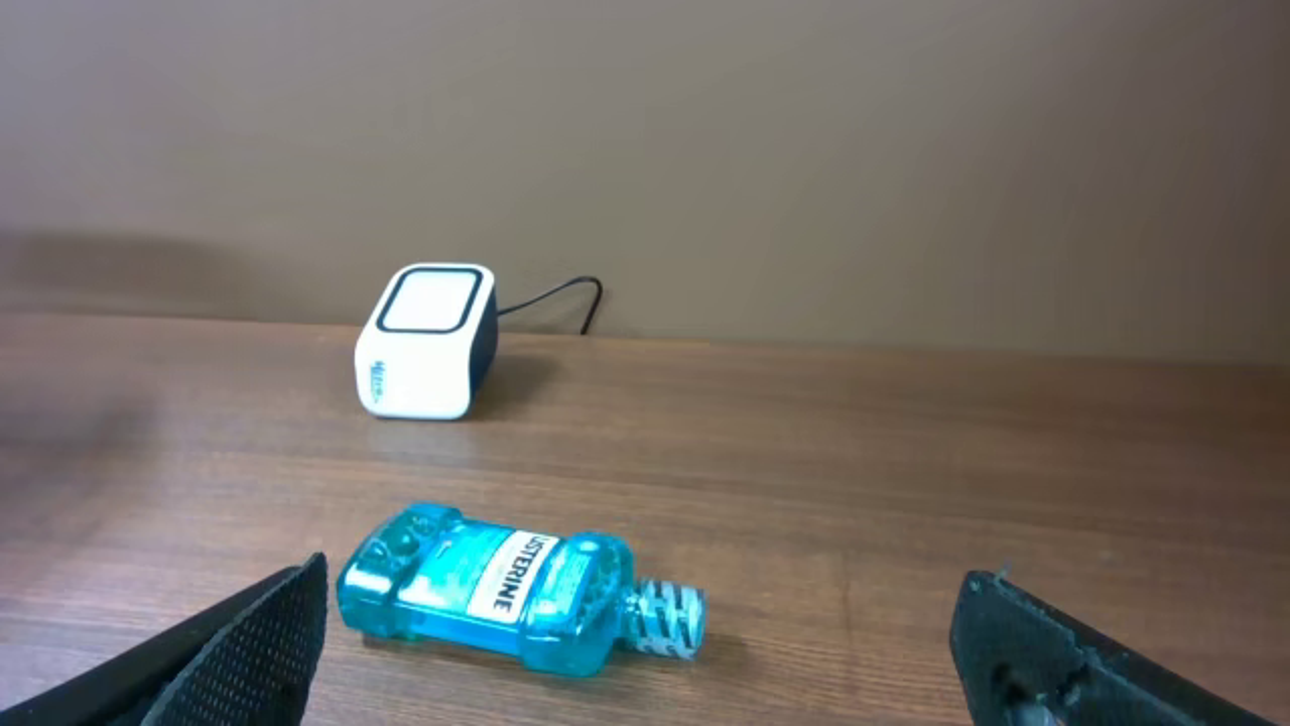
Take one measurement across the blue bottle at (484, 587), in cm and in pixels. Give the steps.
Actual size: about 16.5 cm
Opposite edges: (347, 563), (704, 626)
Size in the image = sqrt((704 - 347)^2 + (626 - 563)^2) = 363 px
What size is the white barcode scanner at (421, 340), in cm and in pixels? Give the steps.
Actual size: about 10.4 cm
Opposite edges: (359, 340), (496, 340)
Size in the image = 496 - 359 = 137 px
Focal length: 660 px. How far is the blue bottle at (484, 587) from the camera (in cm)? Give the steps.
Distance = focal length * actual size / size in the image = 660 * 16.5 / 363 = 30.0 cm
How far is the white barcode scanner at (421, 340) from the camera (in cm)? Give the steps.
Distance = focal length * actual size / size in the image = 660 * 10.4 / 137 = 50.1 cm
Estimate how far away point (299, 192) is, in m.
0.615
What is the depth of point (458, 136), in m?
0.572
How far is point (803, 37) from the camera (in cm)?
50.4
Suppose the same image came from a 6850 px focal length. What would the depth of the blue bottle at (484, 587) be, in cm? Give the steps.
Distance = focal length * actual size / size in the image = 6850 * 16.5 / 363 = 311.4 cm
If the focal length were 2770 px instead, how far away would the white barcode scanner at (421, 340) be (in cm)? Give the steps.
Distance = focal length * actual size / size in the image = 2770 * 10.4 / 137 = 210.3 cm
